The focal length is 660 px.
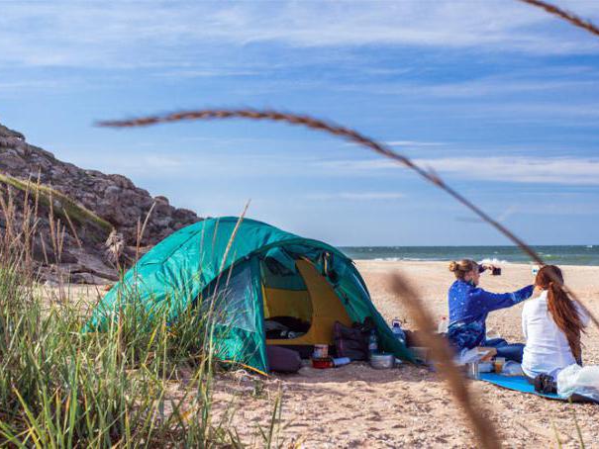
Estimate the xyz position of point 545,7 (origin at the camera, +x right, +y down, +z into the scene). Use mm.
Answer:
(357, -316, 962)

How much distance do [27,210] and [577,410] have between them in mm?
4653

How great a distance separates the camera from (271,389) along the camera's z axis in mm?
5733

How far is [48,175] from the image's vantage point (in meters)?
29.7

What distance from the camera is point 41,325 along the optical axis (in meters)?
3.66

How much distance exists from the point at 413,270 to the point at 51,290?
22.5m

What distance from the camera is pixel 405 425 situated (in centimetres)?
488

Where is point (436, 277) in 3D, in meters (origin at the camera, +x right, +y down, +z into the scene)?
(4.48, 1.74, 21.73)

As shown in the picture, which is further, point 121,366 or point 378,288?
point 378,288

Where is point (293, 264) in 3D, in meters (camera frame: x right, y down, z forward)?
(-0.08, 0.54, 8.97)

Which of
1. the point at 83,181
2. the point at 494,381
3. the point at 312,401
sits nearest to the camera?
the point at 312,401

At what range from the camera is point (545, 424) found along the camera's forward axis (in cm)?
521

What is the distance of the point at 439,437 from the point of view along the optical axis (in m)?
4.65

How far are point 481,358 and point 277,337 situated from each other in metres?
2.50

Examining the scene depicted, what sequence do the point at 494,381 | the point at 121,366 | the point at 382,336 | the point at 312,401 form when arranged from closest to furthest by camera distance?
the point at 121,366 < the point at 312,401 < the point at 494,381 < the point at 382,336

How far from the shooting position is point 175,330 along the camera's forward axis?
225 inches

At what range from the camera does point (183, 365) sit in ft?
18.9

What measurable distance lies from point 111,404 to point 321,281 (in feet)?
19.1

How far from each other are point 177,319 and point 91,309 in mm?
753

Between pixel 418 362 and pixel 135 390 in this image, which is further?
pixel 418 362

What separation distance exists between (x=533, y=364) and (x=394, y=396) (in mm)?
1418

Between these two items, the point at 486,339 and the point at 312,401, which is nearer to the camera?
the point at 312,401

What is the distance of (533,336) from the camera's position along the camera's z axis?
6181mm
